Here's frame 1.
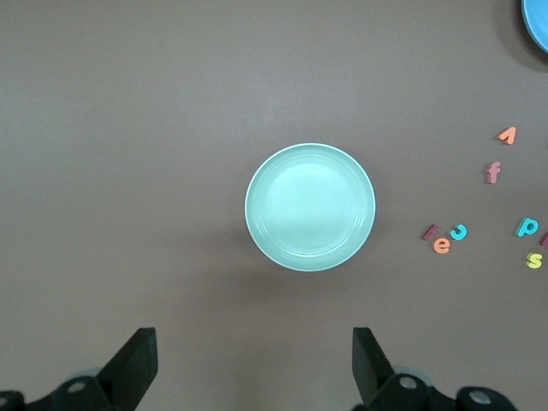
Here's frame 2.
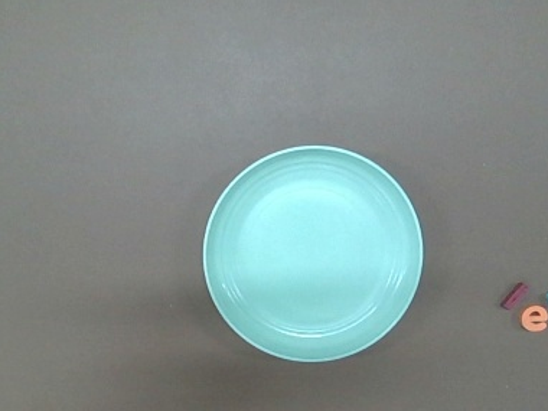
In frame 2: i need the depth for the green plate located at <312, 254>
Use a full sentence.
The range from the camera to the green plate located at <312, 254> is 52.0 cm.

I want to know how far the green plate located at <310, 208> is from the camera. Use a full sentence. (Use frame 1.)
The green plate located at <310, 208> sits 52.1 cm from the camera.

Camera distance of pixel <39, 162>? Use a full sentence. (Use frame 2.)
The estimated depth of pixel <39, 162> from the camera is 51.7 cm.

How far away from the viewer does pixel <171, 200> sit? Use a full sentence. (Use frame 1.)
Pixel <171, 200> lies at roughly 52.9 cm from the camera.

